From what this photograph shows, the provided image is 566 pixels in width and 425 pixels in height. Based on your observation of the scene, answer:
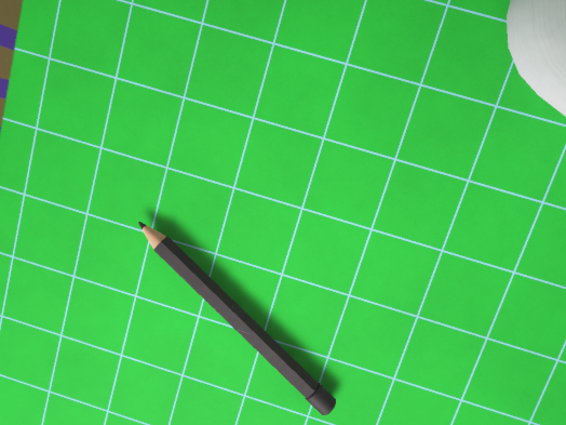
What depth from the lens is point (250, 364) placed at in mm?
237

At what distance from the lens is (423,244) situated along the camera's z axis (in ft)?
0.725

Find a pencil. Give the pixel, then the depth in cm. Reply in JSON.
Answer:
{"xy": [240, 320], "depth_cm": 22.3}

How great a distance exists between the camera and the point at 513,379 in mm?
228

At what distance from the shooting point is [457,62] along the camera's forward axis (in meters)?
0.208

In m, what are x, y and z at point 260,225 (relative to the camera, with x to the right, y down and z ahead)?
(-0.011, 0.007, 0.225)

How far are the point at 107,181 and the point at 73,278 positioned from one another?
5.8cm

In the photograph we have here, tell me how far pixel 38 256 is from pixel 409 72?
0.214m

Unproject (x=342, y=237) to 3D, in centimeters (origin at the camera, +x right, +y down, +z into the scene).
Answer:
(3.0, 1.3, 22.3)

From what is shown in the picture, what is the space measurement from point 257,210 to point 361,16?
0.104 meters

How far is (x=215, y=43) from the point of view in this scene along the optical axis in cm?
21.4

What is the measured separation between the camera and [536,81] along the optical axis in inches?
7.86

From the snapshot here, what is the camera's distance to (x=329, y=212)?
0.222m

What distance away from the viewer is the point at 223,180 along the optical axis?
0.223m

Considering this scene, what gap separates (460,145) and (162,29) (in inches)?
6.06
